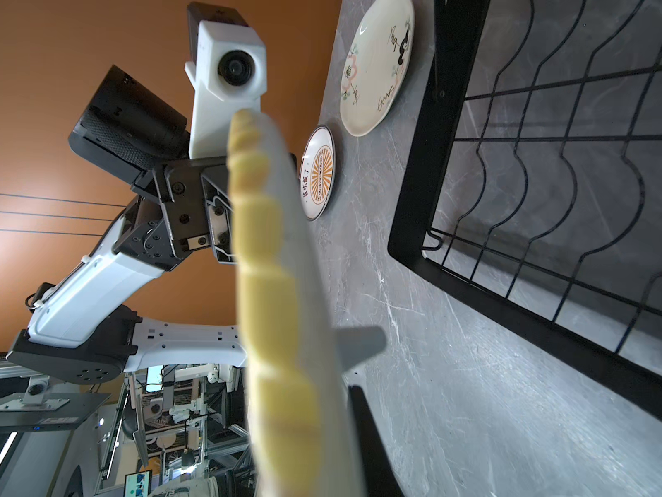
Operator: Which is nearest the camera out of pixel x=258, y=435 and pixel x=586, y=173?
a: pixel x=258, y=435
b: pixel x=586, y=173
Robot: a
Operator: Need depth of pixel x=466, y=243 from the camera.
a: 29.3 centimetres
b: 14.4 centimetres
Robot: a
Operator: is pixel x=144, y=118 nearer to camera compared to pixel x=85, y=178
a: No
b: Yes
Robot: b
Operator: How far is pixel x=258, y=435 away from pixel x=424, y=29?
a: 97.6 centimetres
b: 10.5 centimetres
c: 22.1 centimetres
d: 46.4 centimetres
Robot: d
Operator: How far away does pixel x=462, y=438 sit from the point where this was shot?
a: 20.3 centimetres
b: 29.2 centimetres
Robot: b
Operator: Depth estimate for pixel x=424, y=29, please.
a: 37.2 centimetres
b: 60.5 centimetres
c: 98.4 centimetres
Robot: a
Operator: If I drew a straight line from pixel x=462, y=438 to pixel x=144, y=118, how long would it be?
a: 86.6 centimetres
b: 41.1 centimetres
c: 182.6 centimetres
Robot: b
